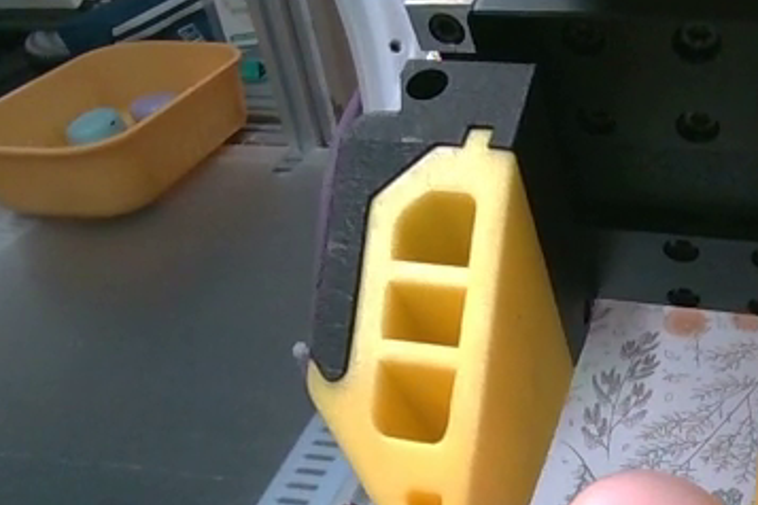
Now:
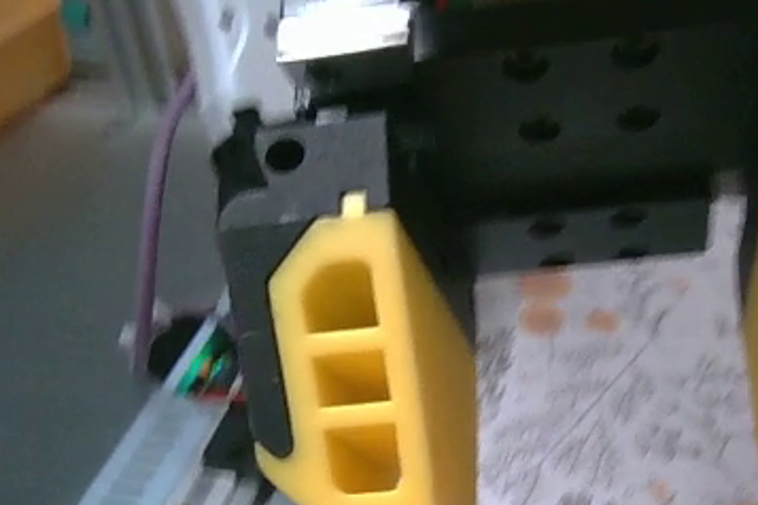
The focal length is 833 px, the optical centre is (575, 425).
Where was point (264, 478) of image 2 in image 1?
hidden
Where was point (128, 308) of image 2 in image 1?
[299, 323]
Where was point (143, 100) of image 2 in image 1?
[309, 138]
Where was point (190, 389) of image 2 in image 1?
hidden
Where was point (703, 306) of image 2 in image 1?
out of view
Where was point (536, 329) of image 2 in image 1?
[681, 331]
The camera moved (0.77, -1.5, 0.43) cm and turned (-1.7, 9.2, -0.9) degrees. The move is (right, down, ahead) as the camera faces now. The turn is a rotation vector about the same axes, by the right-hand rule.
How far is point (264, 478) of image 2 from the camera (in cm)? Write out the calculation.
In image 1: hidden, so can't triangulate
Depth ≈ 41.5 cm
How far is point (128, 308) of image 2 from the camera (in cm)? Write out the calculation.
In image 1: (299, 323)
Lens distortion: small
Corrected for the turn = (299, 323) rotated by (1.7, -9.2, 0.9) degrees = (141, 284)
Parallax in y = 284 − 308 = -24 px
Pixels from centre = 284 − 425 = -141 px
Depth = (focal length × move down − pixels from centre × move ahead) / parallax = (833 × (-1.5) − (-141) × 0.43) / (-24) = (-1249.5 − (-60.63)) / (-24) = -1188.87 / (-24) = 49.5 cm
